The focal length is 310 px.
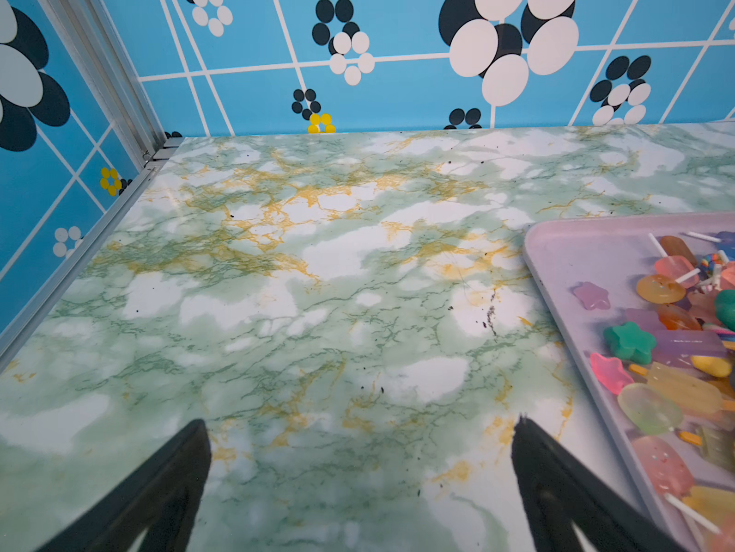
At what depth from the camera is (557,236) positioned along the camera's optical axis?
261mm

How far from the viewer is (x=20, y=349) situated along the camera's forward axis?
20.0cm

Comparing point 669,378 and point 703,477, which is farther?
point 669,378

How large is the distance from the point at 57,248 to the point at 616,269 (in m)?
0.49

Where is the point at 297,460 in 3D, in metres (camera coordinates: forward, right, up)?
(0.163, -0.036, -0.089)

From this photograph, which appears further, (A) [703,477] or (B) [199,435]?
(A) [703,477]

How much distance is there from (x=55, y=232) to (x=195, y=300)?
7.70 inches

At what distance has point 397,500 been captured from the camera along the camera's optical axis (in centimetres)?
15.4

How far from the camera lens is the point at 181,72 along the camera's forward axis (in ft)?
1.18

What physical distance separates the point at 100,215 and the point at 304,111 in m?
0.27

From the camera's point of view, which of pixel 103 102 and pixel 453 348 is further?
pixel 103 102

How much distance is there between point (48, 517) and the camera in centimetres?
14.8

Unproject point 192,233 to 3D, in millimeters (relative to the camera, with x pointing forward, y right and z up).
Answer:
(270, -157, 36)

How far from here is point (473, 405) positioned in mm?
181

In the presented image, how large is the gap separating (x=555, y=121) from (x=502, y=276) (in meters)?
0.31

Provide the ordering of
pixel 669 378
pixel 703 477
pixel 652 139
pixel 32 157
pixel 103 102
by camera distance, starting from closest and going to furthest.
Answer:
pixel 703 477 < pixel 669 378 < pixel 32 157 < pixel 103 102 < pixel 652 139

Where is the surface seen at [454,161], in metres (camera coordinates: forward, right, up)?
(0.342, 0.096, 0.118)

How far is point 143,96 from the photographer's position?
36.9 centimetres

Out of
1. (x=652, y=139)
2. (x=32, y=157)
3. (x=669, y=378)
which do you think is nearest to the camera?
(x=669, y=378)

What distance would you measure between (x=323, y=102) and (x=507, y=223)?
0.27 meters

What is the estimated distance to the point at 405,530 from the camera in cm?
14.7

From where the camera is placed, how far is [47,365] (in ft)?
0.64

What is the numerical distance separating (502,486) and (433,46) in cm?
40.0
